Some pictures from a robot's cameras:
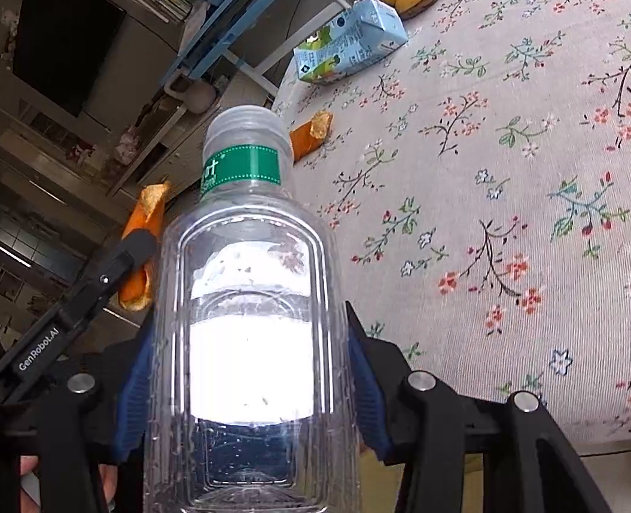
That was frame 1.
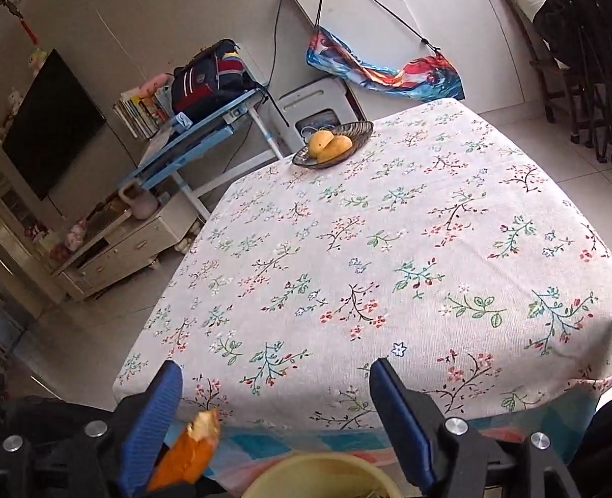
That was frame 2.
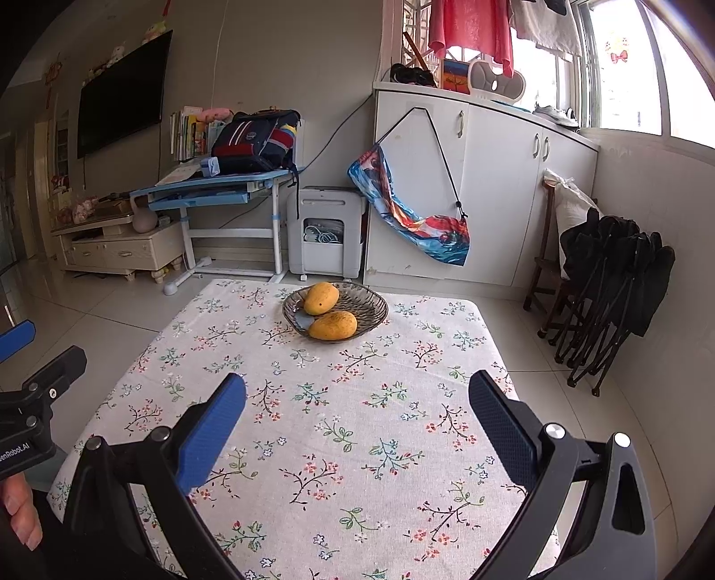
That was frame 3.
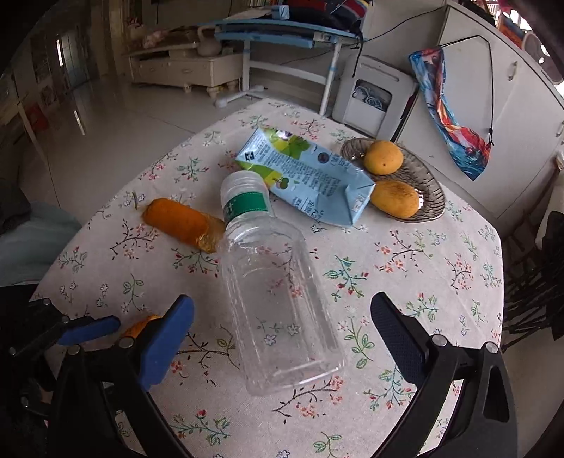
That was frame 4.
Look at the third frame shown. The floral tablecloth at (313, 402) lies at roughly 0.27m from the camera.
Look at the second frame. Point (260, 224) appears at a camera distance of 0.43m.
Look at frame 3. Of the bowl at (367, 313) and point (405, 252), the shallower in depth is the bowl at (367, 313).
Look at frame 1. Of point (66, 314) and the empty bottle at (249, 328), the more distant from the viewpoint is point (66, 314).
